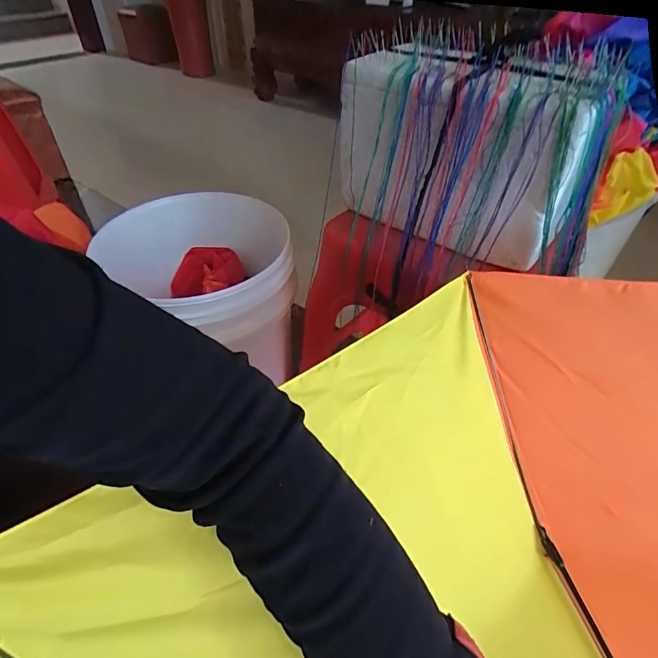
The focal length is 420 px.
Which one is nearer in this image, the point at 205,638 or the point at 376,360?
the point at 205,638

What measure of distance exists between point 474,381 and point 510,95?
0.260 meters

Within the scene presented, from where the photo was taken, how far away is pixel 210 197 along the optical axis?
721 mm

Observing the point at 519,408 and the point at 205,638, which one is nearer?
the point at 205,638

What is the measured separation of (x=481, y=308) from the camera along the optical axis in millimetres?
327

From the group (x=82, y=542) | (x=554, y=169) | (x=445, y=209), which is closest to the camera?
(x=82, y=542)

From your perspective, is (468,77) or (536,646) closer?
(536,646)

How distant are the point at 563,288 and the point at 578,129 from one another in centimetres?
15.3

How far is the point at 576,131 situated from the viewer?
0.361 metres

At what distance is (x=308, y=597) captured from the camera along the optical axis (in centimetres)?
17.6

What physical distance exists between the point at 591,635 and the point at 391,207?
411 millimetres

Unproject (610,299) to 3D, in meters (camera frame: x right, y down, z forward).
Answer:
(0.205, -0.022, 0.307)

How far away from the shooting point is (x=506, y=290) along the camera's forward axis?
0.323 metres

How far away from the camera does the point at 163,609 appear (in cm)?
22.6

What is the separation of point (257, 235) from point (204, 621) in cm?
68.0

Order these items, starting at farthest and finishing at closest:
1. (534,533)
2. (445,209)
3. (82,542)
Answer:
(445,209) → (534,533) → (82,542)

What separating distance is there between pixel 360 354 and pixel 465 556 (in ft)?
0.515

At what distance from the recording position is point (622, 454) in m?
0.295

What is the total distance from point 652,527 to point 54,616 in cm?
36.1

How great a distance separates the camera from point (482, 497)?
30.4 cm

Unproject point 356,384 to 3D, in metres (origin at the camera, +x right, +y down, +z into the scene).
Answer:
(0.019, 0.038, 0.289)

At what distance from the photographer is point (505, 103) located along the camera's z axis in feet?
1.247

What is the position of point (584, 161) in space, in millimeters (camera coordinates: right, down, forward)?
(236, -155, 390)
